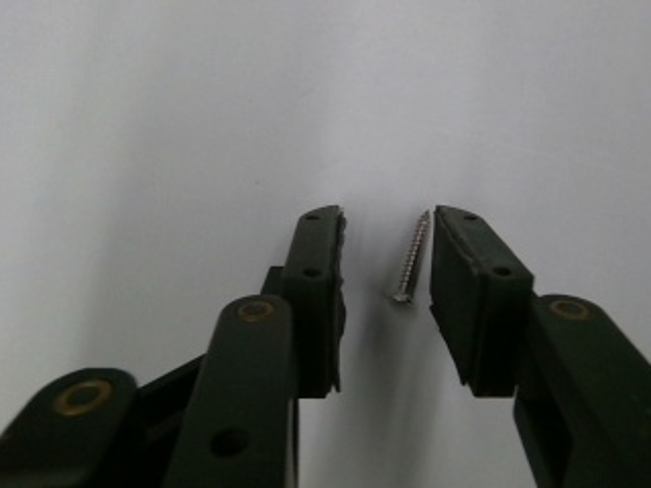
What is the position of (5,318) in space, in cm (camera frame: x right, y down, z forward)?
(-7.6, 1.8, 11.1)

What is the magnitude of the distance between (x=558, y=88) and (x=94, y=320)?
133mm

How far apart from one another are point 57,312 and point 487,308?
3.91 inches

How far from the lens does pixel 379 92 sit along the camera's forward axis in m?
0.114

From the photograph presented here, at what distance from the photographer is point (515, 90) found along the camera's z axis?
0.114 m

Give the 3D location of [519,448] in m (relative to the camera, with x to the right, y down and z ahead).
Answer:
(0.049, 0.052, 0.107)

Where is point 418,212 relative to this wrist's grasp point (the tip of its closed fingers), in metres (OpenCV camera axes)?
(0.006, -0.010, 0.001)

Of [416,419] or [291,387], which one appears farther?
[416,419]

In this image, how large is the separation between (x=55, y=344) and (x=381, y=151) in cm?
9.2

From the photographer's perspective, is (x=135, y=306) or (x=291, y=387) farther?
(x=135, y=306)

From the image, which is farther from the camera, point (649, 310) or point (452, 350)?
point (649, 310)

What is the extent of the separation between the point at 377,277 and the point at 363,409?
3.3 centimetres

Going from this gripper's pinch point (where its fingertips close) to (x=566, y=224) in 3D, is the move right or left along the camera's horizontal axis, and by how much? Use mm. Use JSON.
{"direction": "right", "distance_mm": 45}

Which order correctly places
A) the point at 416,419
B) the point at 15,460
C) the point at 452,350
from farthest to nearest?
the point at 416,419 > the point at 452,350 > the point at 15,460

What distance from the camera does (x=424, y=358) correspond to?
109mm

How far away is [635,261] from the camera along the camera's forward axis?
11.1 centimetres

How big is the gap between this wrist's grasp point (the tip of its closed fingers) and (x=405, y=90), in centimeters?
4.2

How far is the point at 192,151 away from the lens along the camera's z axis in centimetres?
11.3

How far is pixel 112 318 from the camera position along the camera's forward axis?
0.362ft

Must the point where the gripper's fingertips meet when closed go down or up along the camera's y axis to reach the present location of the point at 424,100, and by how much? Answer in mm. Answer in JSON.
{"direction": "up", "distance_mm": 39}

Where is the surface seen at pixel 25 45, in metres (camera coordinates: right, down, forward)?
(-0.075, -0.050, 0.115)

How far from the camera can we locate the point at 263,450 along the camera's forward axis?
0.047m

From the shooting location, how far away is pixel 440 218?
94mm

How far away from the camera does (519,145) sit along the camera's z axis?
0.370ft

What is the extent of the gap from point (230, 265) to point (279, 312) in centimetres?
4.5

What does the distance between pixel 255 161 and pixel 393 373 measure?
0.063 m

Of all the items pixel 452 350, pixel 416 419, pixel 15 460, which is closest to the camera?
pixel 15 460
